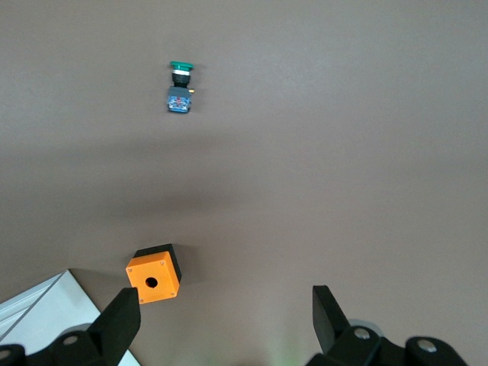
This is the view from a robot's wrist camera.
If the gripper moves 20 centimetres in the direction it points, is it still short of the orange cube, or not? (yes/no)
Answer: yes
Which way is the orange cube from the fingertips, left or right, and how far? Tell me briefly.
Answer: About 14.8 centimetres to the left, I think.
